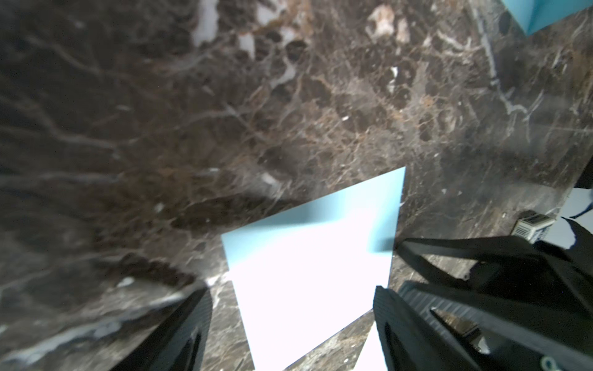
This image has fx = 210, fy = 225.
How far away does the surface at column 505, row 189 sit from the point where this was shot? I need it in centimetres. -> 23.9cm
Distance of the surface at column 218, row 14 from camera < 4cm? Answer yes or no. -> no
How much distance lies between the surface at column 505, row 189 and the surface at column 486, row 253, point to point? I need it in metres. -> 0.170m
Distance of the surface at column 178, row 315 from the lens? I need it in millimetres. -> 75mm
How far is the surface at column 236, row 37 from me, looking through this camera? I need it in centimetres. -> 6.9cm
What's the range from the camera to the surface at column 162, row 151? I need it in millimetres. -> 70mm
